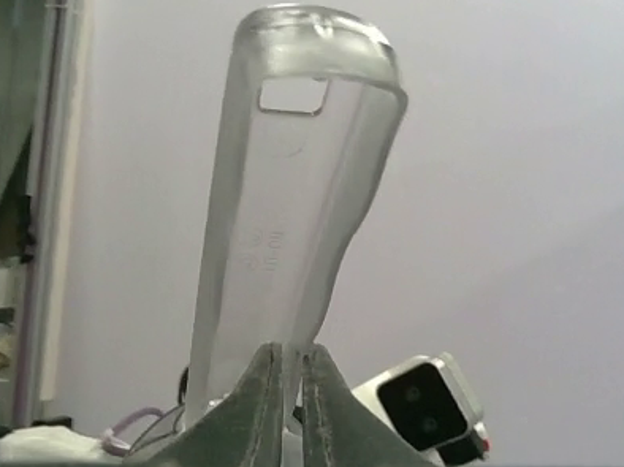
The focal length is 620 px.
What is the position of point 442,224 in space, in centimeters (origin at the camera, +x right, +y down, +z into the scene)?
(15.6, -1.0, 75.2)

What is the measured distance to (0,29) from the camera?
376.6 cm

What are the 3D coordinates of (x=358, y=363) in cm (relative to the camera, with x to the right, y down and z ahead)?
(5.7, 16.0, 75.6)

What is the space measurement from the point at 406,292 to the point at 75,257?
0.419 m

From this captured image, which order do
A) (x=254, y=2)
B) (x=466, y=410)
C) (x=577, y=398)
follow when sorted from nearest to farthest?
(x=466, y=410), (x=577, y=398), (x=254, y=2)

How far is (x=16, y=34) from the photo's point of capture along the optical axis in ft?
12.832

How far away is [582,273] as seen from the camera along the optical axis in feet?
2.412

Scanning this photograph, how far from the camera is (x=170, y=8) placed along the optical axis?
78.8 cm

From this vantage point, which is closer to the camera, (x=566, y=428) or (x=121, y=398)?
(x=566, y=428)

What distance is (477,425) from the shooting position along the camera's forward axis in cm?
32.1

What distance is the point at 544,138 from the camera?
743 mm

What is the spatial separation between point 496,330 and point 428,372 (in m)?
0.449

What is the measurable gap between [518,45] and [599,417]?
450 mm

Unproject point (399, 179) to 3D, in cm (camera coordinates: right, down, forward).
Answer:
(10.5, -6.4, 75.8)

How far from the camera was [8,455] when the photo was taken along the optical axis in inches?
20.13

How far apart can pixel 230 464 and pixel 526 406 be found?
2.401 feet

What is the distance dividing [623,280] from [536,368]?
0.143 m

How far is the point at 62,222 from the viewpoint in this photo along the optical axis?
769 millimetres

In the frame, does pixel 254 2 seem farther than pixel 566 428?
Yes

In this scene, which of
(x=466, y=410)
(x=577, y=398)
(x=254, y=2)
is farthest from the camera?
(x=254, y=2)

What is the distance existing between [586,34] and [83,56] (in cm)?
60.7

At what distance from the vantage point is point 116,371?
0.781m

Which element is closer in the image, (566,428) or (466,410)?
(466,410)
